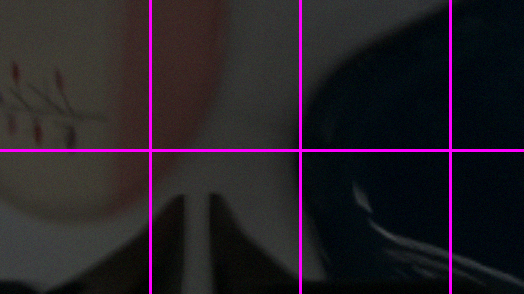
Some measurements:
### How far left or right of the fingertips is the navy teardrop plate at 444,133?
106 millimeters to the right

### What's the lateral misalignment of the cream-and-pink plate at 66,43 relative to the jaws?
81 millimeters to the left

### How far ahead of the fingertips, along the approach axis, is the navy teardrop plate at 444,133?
45 millimeters

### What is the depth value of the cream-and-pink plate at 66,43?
260 millimeters

